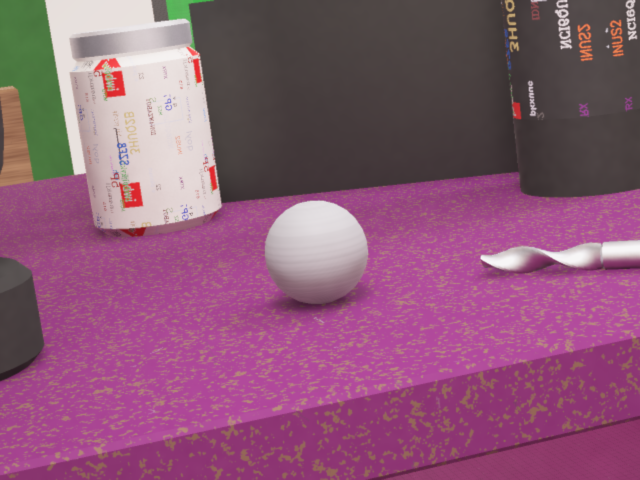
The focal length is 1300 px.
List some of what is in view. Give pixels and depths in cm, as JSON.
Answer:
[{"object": "jar", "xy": [144, 129], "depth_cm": 69.2}]

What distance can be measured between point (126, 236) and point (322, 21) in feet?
0.56

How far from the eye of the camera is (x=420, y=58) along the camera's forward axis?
29.64 inches

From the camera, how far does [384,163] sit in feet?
2.52

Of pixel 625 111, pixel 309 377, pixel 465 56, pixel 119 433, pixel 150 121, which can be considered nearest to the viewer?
pixel 119 433

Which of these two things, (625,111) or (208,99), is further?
(208,99)

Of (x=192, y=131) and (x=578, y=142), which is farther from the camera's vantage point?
(x=192, y=131)

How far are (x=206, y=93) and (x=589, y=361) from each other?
0.41 meters

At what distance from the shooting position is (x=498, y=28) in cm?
74.3

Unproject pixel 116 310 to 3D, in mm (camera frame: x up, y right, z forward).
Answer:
(-29, -84, 540)

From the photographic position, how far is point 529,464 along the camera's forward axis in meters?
2.82

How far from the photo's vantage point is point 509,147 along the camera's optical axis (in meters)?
0.76

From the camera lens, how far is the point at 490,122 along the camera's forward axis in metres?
0.76

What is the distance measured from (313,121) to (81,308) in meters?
0.26

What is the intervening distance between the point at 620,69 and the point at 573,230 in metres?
0.11

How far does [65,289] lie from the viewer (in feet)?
1.95

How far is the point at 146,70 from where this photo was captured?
2.254 feet

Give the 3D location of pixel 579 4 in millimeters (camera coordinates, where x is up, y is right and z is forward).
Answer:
(115, 126, 635)
